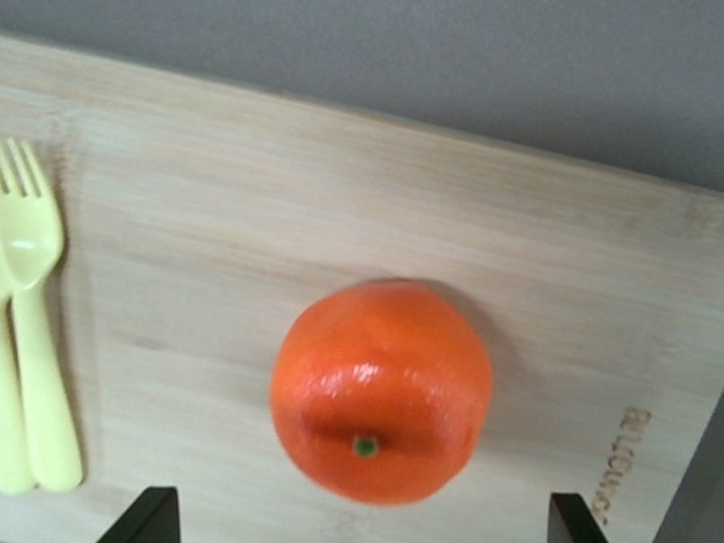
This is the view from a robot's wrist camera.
Where in the image can you see the board? x=367, y=201
Where in the image can you see the orange? x=380, y=387
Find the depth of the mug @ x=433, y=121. I'd need a view that shows the mug, and this one doesn't.
